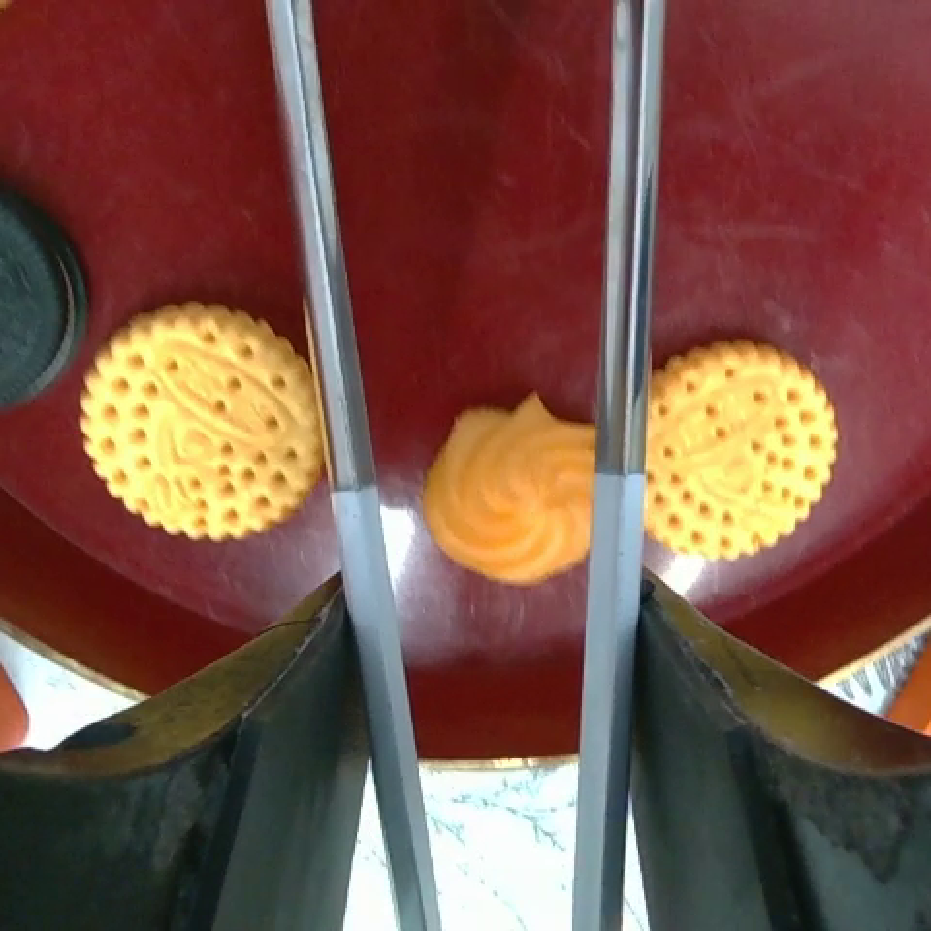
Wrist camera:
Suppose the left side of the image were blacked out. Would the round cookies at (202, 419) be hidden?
yes

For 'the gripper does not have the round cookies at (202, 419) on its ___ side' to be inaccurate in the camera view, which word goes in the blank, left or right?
left

